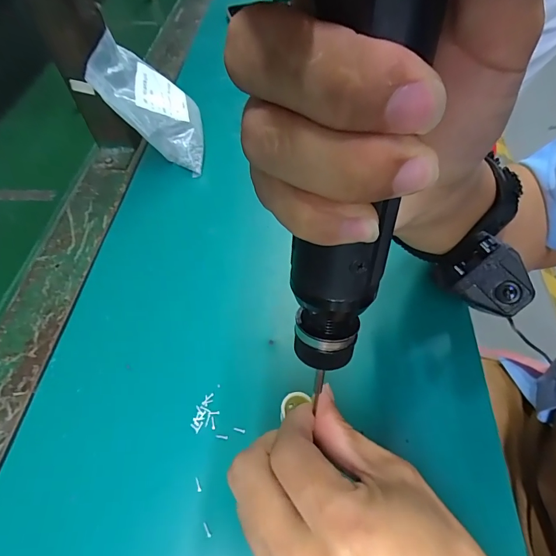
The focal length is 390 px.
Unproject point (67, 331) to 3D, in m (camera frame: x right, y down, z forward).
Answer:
(-0.159, 0.041, 0.294)

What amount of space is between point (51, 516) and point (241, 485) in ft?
0.481

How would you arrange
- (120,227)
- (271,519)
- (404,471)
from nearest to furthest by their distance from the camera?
1. (271,519)
2. (404,471)
3. (120,227)

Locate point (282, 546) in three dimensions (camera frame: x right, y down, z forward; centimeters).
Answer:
(0.2, 9.3, 13.5)

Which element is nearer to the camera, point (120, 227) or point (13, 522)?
point (13, 522)

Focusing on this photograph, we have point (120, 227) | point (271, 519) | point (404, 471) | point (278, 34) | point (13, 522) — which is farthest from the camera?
point (120, 227)

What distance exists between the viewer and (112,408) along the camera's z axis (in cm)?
26.2

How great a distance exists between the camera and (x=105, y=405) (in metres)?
0.263

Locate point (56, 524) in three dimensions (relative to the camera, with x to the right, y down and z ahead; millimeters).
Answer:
(-125, 140, 220)

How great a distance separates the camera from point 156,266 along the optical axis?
33.3 cm

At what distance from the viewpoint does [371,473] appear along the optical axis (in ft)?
0.526

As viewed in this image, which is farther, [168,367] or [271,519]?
[168,367]

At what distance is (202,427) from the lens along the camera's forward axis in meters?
0.251

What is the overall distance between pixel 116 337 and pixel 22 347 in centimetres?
6.6

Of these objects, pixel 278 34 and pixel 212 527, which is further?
pixel 212 527

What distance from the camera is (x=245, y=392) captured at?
26.5 cm

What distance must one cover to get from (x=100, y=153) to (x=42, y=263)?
0.475 ft

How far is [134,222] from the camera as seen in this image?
1.175ft

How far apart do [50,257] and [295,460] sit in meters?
0.286

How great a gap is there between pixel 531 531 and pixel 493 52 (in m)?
0.420

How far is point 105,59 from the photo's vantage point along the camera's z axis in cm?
34.8

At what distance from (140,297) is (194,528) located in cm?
16.9

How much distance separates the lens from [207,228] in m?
0.359
